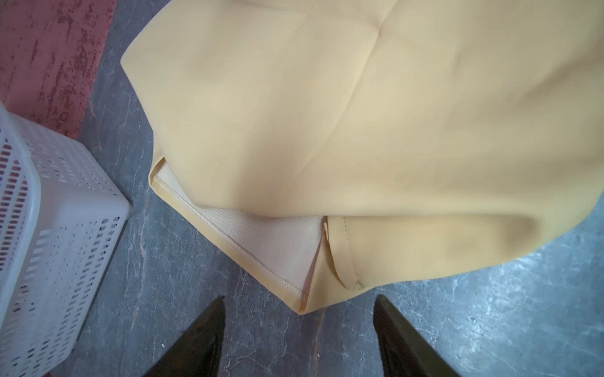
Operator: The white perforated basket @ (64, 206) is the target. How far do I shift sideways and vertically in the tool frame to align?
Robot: 0.249 m to the left, 0.030 m down.
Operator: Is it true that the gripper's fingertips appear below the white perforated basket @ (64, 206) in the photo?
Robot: Yes.
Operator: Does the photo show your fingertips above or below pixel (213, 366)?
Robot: Above.
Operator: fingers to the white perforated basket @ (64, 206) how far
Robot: 0.282 m.
